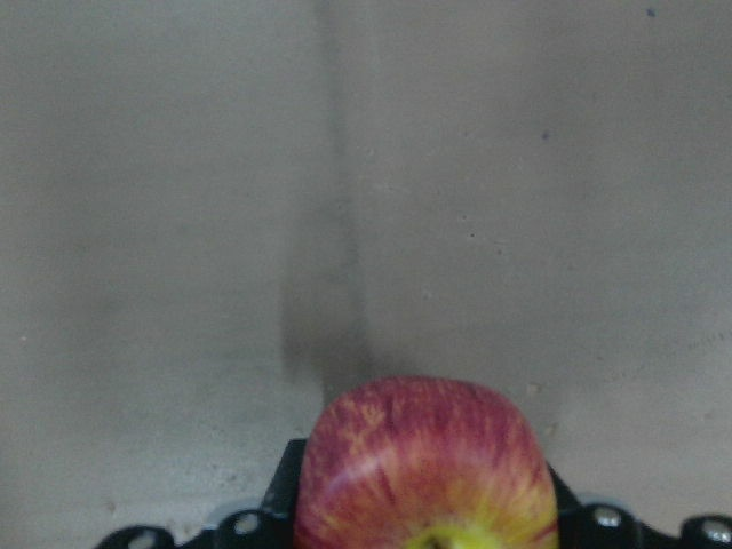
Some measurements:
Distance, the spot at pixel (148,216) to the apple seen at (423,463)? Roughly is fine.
Around 11 cm.

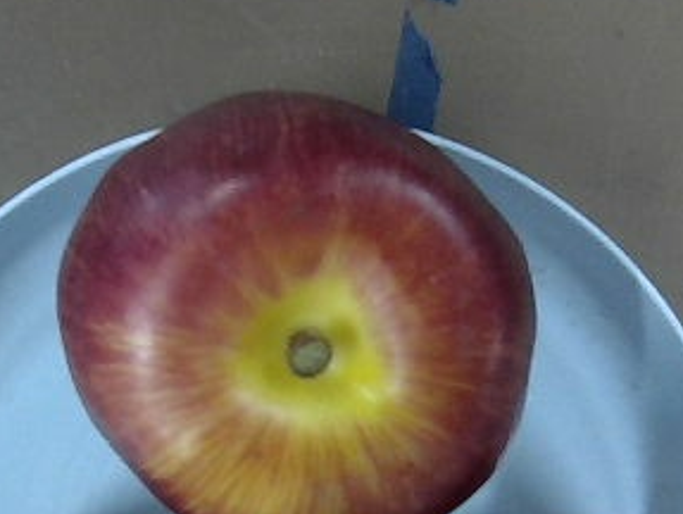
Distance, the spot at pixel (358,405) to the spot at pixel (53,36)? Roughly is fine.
Around 11 cm.

